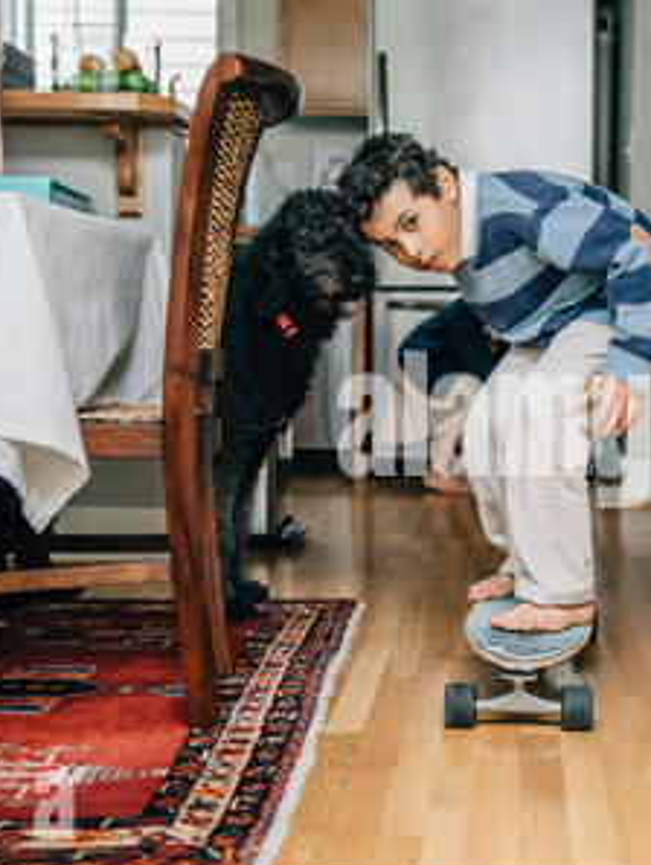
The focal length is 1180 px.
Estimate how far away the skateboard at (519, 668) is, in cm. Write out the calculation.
Opposite edges: (444, 690), (593, 690)
Physical size: about 20.3 cm
Size in the image = 593 - 444 = 149 px
Distance from the camera = focal length * physical size / size in the image = 1180 * 20.3 / 149 = 160.8 cm
